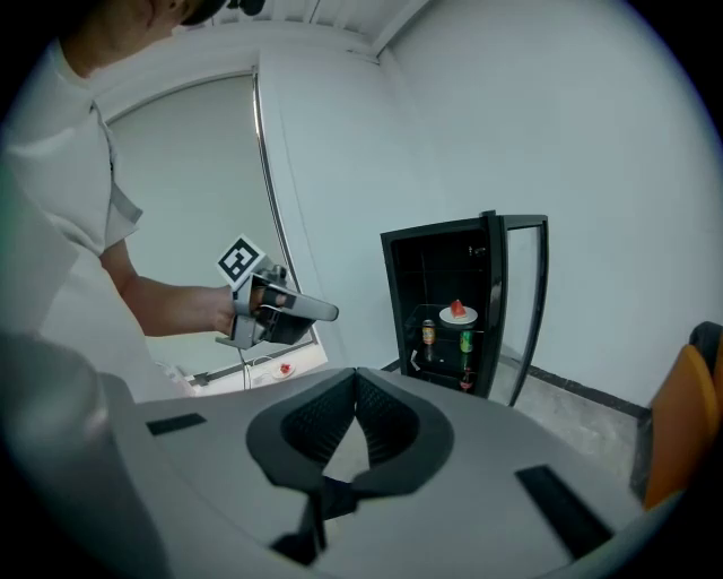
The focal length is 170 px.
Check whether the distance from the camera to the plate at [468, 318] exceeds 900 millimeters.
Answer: no
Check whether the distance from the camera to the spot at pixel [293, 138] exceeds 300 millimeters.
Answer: yes
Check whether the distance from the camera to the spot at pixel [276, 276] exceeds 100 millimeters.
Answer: yes
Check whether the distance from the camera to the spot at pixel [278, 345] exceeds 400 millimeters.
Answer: yes
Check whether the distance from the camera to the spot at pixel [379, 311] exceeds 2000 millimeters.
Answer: no
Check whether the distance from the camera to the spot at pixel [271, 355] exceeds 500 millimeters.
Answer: yes
